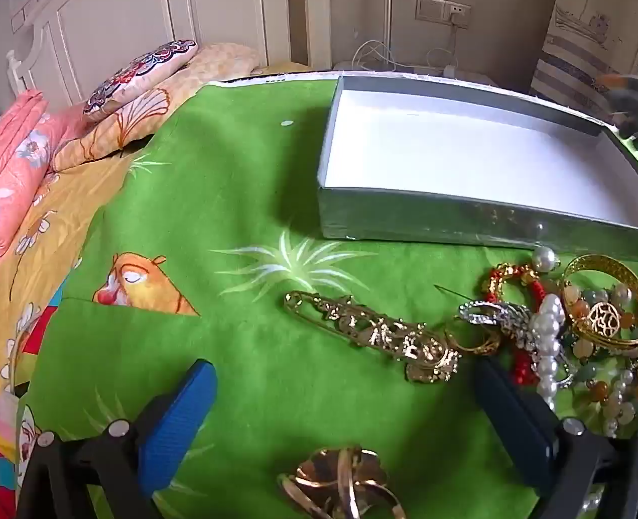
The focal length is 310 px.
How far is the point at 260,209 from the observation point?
0.171 meters

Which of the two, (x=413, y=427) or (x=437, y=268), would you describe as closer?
(x=413, y=427)

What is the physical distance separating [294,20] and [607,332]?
1030 mm

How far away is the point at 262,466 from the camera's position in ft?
0.300

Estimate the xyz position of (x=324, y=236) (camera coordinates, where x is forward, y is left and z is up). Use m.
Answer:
(0.154, -0.002, 0.011)

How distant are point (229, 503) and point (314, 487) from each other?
0.038m

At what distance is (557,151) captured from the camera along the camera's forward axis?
0.209 m

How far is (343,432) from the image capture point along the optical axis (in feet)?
0.321

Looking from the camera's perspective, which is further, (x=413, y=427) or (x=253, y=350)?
(x=253, y=350)

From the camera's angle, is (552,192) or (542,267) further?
(552,192)

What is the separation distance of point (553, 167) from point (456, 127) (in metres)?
0.091

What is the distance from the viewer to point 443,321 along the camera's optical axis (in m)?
0.122

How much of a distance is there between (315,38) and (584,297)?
971 millimetres

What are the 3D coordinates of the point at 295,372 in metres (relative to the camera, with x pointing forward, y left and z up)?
(0.113, 0.010, -0.043)

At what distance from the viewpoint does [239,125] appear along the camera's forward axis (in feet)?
0.805

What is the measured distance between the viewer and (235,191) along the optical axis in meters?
0.184

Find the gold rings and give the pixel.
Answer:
(347, 493)

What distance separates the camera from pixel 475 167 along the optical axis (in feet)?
0.618
